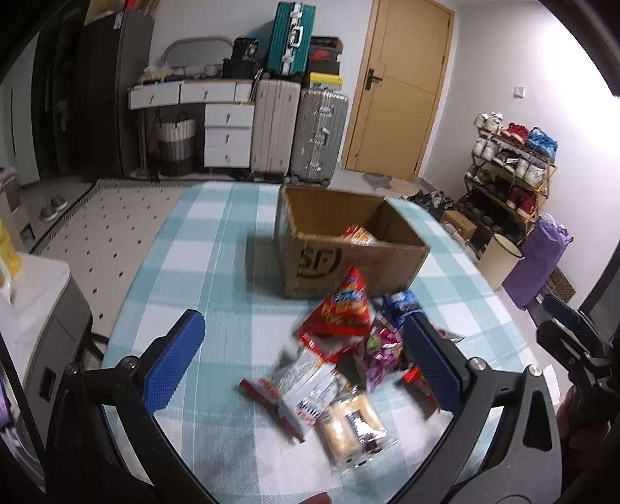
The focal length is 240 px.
[request] Give the depth of the surface at (377,102) relative to the camera. Reply in plain English.
[reply] It's 1.875m away.
[request] Give the depth of the surface at (279,97) relative to the camera. Reply in plain English.
[reply] It's 1.373m away.
[request] Give the depth of the surface at (189,190) relative to the camera. Reply in plain English.
[reply] It's 0.549m away.
[request] Give the depth of the surface at (104,303) relative to the camera. Reply in plain English.
[reply] It's 0.668m away.
[request] Give the depth of the surface at (136,201) relative to the camera. Reply in plain English.
[reply] It's 1.264m away.
[request] Give the depth of the surface at (305,257) relative to the camera. Reply in plain English.
[reply] It's 0.286m away.
